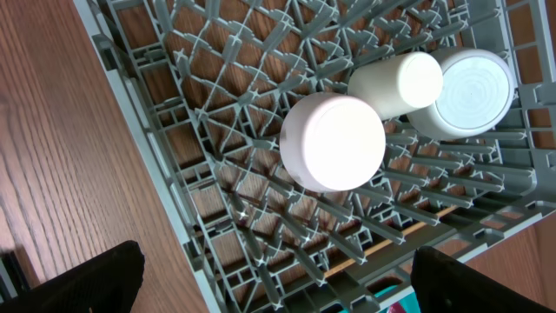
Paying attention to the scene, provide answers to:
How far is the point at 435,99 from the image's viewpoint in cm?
29.4

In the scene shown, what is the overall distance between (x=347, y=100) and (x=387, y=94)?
4.6cm

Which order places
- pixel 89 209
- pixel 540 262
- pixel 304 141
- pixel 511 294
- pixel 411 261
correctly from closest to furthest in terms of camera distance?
pixel 511 294, pixel 304 141, pixel 89 209, pixel 411 261, pixel 540 262

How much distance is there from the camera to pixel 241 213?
13.64 inches

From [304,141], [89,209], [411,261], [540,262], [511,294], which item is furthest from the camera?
[540,262]

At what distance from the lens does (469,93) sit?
1.050 feet

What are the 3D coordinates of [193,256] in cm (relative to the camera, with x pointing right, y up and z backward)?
(-7.8, -9.0, -25.7)

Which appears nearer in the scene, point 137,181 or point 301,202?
point 137,181

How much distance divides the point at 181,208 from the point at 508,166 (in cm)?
47.4

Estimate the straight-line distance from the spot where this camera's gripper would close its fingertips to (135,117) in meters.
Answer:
0.186

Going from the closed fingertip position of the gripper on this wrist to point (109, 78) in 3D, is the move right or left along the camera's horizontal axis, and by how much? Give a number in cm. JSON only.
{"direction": "left", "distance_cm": 13.0}

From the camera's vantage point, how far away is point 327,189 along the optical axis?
0.299 meters

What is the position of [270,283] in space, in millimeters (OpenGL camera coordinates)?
(-10, -152, -339)

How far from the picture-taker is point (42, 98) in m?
0.298

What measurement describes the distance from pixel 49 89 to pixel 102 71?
0.057 meters

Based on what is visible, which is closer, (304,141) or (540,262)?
(304,141)

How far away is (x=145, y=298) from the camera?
34.3 cm

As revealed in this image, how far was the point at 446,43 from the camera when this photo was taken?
40.8 cm

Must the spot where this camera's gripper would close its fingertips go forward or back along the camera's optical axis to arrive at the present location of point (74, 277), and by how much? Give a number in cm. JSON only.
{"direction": "back", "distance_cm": 2.9}

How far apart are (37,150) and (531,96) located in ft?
2.019

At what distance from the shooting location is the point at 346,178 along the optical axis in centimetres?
29.8

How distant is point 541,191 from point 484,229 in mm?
122

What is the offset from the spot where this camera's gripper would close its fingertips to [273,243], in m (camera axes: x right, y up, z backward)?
(-0.007, -0.079, -0.273)

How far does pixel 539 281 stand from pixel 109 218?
72.4 cm

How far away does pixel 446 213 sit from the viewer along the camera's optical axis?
426mm

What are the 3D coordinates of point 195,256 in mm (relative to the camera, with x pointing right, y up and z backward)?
(-76, -91, -256)

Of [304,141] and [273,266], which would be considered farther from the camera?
[273,266]
